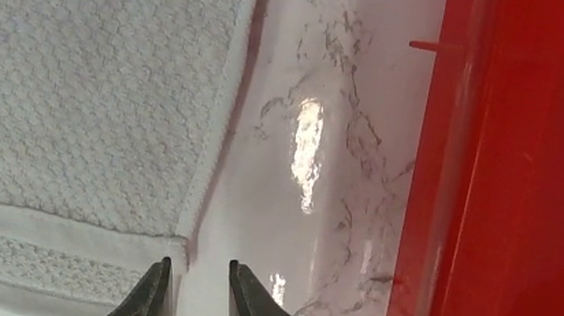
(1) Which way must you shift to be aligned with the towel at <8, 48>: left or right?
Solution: left
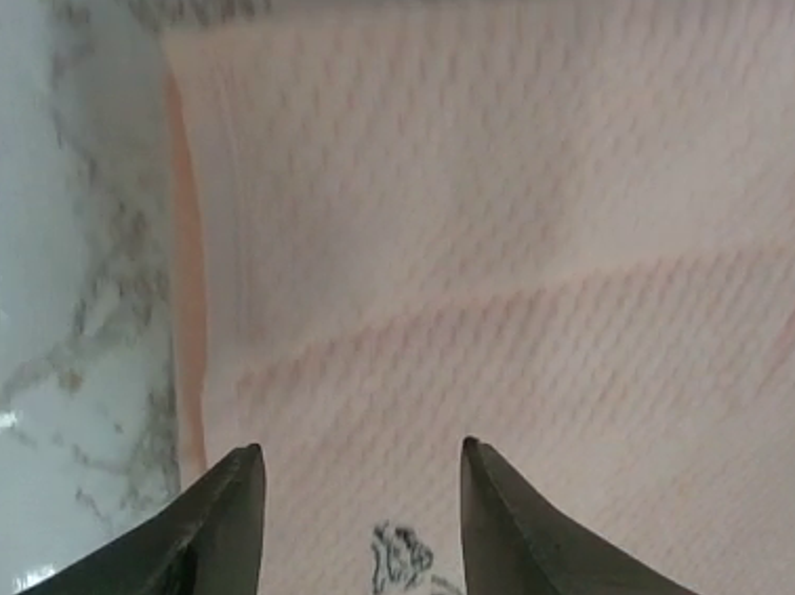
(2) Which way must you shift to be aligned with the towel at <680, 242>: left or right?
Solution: right
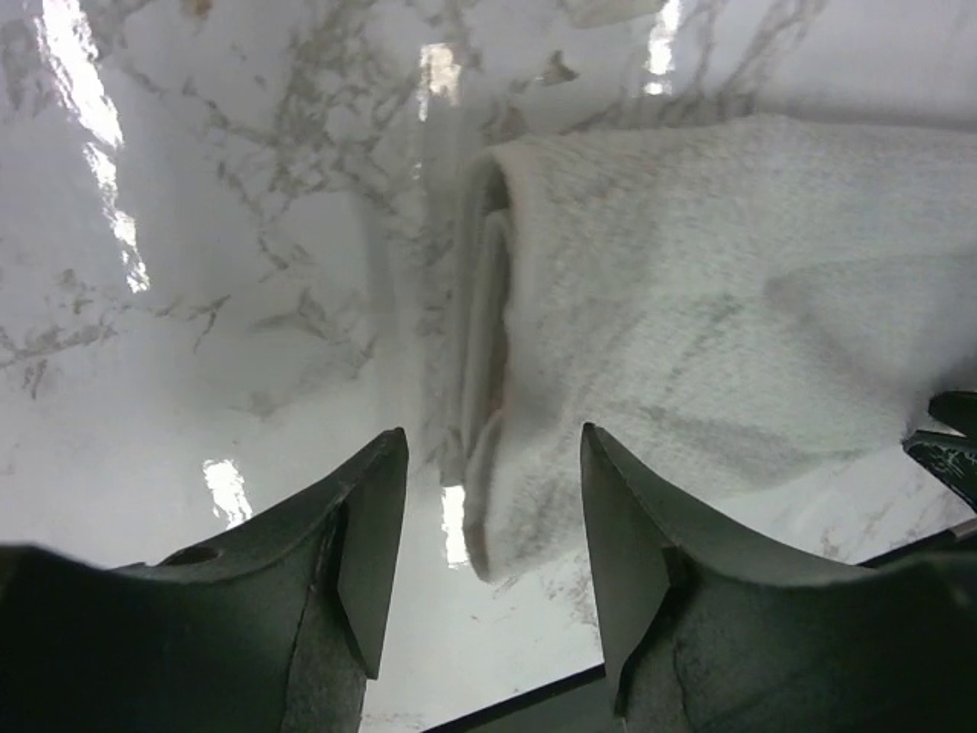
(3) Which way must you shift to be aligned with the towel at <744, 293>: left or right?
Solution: right
